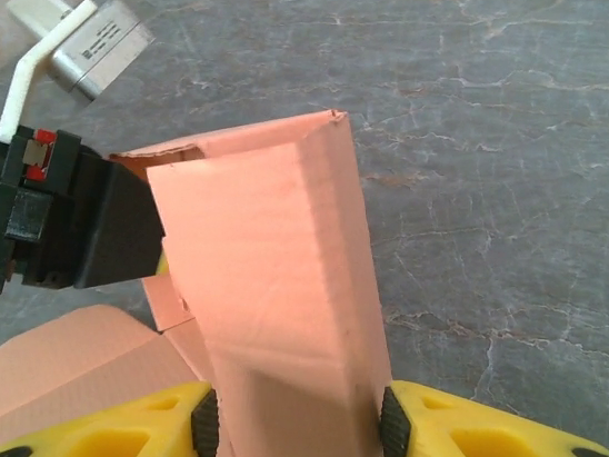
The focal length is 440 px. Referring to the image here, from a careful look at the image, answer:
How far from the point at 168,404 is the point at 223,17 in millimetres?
462

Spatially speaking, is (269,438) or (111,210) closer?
(269,438)

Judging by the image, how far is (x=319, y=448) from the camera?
0.310 ft

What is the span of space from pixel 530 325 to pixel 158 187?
8.20 inches

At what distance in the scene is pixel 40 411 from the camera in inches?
7.89

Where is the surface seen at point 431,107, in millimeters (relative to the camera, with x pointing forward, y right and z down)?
(323, 94, -89)

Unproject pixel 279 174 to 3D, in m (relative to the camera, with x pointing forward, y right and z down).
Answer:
(0.078, -0.004, -0.010)

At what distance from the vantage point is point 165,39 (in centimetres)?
46.3

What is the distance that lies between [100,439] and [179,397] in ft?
0.049

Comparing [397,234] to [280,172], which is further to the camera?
[397,234]

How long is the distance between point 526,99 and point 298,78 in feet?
0.588

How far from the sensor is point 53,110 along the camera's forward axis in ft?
1.439

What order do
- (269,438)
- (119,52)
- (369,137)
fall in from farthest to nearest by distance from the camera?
(369,137) → (119,52) → (269,438)

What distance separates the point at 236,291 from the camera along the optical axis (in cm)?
9.1

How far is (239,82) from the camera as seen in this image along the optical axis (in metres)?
0.392

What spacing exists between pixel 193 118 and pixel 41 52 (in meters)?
0.208

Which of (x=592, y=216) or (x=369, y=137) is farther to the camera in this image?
(x=369, y=137)

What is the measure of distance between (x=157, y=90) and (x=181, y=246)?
366mm

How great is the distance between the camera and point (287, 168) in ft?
0.251

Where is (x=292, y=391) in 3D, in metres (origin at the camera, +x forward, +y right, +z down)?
(0.093, -0.003, 0.035)

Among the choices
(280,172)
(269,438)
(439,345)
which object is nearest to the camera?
(280,172)

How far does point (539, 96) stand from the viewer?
306 millimetres

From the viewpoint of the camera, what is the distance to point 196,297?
98 mm
